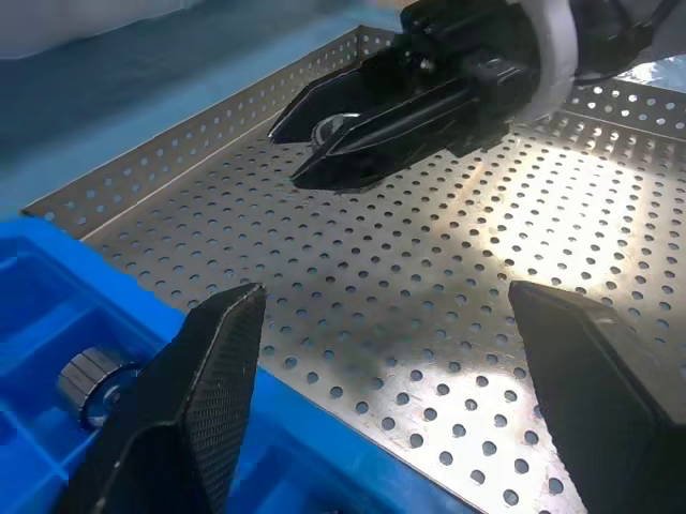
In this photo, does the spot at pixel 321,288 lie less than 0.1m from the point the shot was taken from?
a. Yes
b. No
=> b
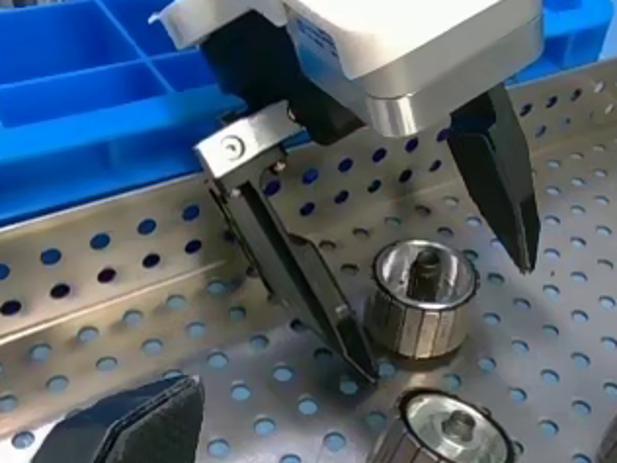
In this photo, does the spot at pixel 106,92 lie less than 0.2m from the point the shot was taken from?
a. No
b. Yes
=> a
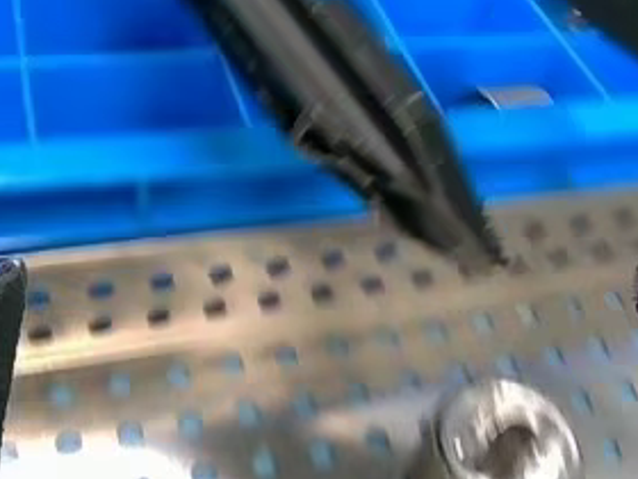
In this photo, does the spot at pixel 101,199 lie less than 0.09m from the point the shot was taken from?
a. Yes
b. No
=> b
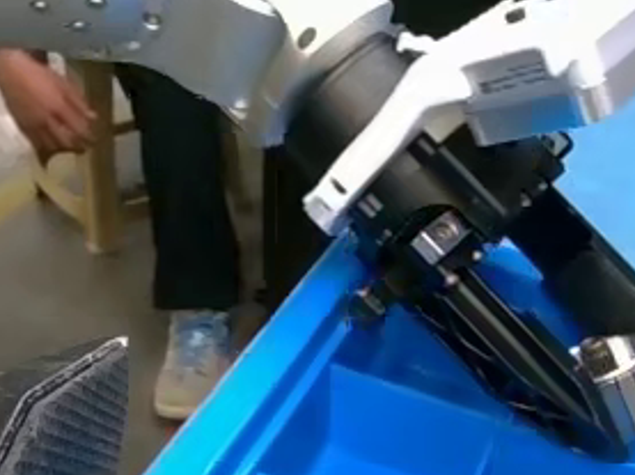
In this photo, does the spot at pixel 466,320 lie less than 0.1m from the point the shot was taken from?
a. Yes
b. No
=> b
